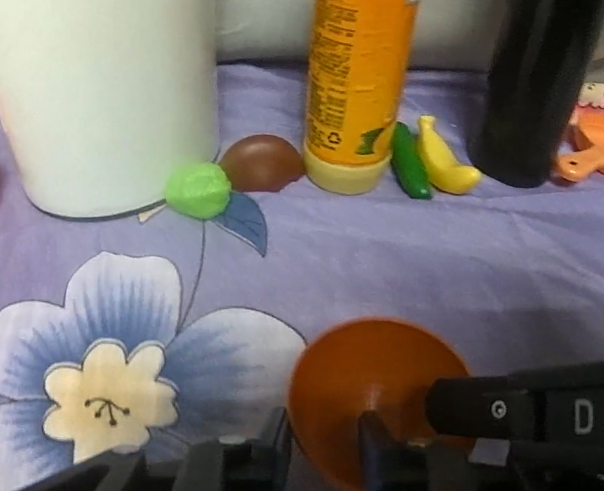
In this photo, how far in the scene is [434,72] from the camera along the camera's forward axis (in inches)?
15.78

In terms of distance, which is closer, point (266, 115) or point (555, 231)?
point (555, 231)

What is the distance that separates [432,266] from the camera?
0.261 metres

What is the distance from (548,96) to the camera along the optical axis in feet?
0.905

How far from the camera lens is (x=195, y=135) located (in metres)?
0.285

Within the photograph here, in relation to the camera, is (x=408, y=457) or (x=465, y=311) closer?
(x=408, y=457)

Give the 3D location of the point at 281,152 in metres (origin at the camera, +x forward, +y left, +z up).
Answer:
(0.296, 0.012, 0.057)

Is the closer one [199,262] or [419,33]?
[199,262]

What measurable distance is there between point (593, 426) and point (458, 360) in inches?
3.25

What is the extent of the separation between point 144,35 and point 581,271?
0.282 m

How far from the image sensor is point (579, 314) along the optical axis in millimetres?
242

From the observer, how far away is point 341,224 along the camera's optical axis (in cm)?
27.9

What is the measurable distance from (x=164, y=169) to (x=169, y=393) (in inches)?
5.28

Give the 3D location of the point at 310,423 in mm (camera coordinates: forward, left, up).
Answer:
(147, -3, -56)

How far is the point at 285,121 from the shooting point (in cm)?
35.0

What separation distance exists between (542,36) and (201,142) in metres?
0.219

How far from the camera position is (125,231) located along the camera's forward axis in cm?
27.2
